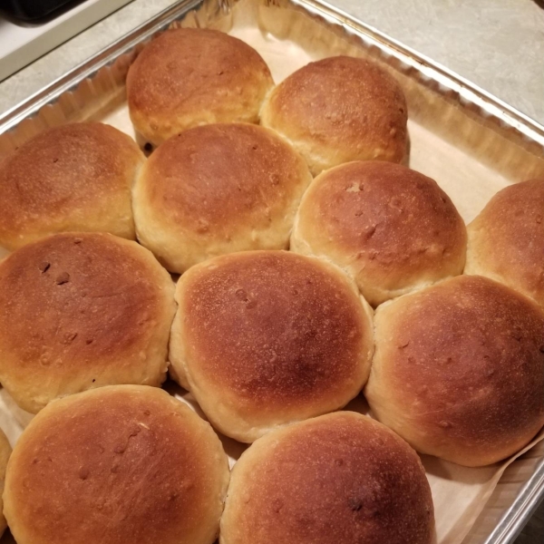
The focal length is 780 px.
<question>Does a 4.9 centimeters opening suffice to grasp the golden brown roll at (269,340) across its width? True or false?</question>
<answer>false</answer>
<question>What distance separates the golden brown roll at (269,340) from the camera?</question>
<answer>31.2 centimeters</answer>
